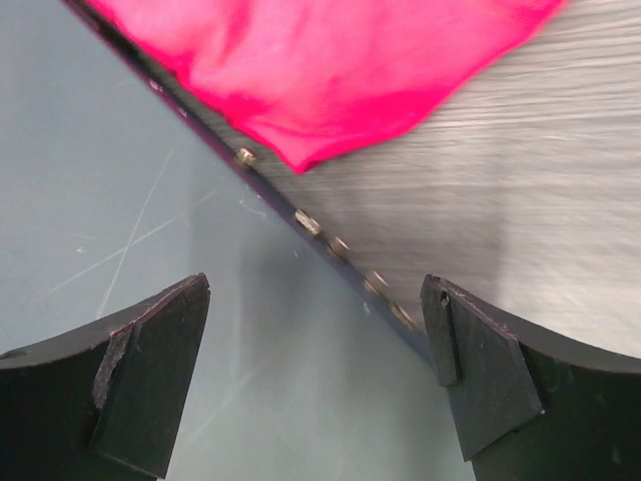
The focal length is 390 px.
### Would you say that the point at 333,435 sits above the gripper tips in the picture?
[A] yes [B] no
B

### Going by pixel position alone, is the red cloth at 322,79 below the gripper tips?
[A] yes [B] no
B

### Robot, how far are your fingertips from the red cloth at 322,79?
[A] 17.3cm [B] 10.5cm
B

